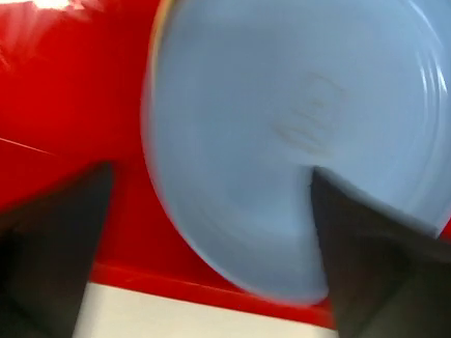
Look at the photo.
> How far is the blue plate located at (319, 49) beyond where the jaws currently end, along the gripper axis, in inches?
4.0
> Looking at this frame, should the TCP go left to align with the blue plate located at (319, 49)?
No
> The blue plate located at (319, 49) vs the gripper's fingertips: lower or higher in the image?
Higher
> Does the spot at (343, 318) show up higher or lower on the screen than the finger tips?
Lower
